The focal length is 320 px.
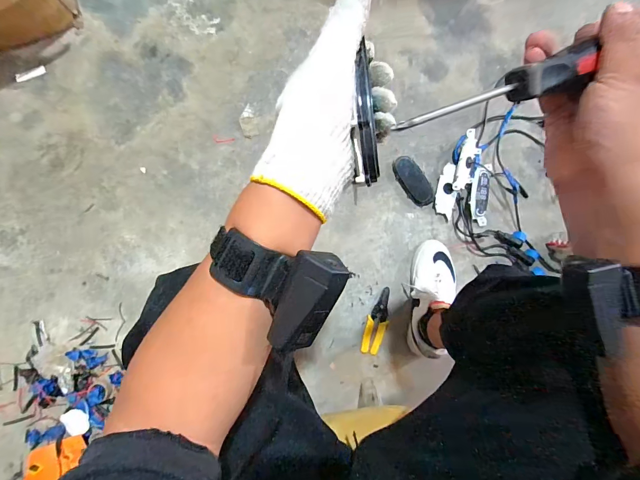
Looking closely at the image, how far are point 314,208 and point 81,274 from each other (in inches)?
30.67

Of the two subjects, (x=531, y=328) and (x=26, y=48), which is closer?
(x=531, y=328)

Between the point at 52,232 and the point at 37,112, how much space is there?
0.32m

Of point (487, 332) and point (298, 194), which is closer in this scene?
point (298, 194)

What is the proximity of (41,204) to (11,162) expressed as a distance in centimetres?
13.2

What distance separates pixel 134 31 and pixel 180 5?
142 millimetres

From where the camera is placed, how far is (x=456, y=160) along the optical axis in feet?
2.71

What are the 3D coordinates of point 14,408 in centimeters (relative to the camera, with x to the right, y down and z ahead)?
(-69.0, 38.0, 72.3)

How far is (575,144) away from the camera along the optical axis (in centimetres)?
23.9

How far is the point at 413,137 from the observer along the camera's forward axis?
0.86 meters

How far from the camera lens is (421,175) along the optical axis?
82.0 cm

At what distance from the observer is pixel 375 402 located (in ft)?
2.25

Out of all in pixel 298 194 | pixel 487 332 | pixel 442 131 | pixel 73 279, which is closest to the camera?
pixel 298 194

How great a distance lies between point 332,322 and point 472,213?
1.487 ft

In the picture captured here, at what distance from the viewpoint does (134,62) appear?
0.82 meters

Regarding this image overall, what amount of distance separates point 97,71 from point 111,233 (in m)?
0.42

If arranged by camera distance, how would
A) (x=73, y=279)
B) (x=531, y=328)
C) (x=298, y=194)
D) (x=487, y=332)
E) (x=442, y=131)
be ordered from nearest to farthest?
(x=298, y=194), (x=531, y=328), (x=487, y=332), (x=73, y=279), (x=442, y=131)

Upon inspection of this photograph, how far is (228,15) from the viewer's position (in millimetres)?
854

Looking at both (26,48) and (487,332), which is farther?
(26,48)

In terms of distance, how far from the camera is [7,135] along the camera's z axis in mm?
783

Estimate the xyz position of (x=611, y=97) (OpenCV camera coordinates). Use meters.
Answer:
(0.197, -0.096, 0.216)

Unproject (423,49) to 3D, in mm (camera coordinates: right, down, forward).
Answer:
(289, -532, 896)

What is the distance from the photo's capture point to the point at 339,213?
0.83 metres
